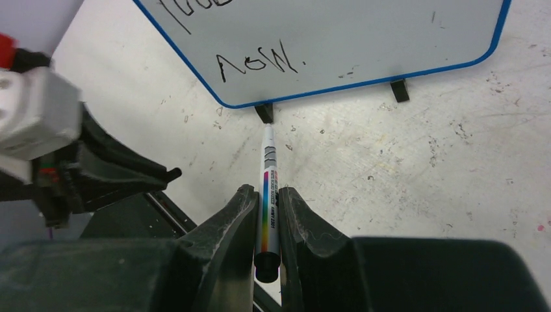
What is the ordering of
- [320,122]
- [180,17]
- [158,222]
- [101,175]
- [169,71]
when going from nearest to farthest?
[101,175] → [180,17] → [320,122] → [158,222] → [169,71]

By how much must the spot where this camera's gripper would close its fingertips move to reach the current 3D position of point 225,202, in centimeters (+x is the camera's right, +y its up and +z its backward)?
(-6.0, -4.4, -22.3)

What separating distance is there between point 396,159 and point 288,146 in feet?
0.407

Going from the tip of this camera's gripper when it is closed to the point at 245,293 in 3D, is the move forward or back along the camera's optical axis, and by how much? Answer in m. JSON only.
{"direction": "back", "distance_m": 0.064}

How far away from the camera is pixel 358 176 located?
0.313 m

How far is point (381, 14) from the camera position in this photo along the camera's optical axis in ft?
0.764

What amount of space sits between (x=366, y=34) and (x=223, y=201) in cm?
25.7

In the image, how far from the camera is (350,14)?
23.7cm

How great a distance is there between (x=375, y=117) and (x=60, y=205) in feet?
1.038

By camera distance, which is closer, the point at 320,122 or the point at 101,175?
the point at 101,175

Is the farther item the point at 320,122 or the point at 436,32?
the point at 320,122

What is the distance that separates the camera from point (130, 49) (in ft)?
1.683

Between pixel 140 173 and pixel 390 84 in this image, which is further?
pixel 390 84

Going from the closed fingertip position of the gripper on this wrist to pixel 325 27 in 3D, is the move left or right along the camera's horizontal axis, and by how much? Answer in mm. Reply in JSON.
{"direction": "right", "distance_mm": 49}

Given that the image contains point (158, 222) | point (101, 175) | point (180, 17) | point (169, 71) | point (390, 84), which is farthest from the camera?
point (169, 71)

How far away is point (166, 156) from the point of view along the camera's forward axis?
428 millimetres

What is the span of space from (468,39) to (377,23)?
84mm

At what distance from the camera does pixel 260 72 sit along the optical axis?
31.3 centimetres

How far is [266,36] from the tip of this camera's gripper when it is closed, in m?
0.179

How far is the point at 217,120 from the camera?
0.402 metres

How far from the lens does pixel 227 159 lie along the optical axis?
383 mm

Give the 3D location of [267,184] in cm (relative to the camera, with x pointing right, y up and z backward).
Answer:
(-0.3, -1.5, -14.7)

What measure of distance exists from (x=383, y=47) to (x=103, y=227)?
1.549 feet

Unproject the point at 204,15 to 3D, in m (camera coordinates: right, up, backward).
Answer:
(-0.064, 0.129, -0.259)

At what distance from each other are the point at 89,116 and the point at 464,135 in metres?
0.346

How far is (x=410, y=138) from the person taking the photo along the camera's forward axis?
11.77 inches

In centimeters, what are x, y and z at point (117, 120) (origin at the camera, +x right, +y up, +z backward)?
(-27.2, 6.1, -49.0)
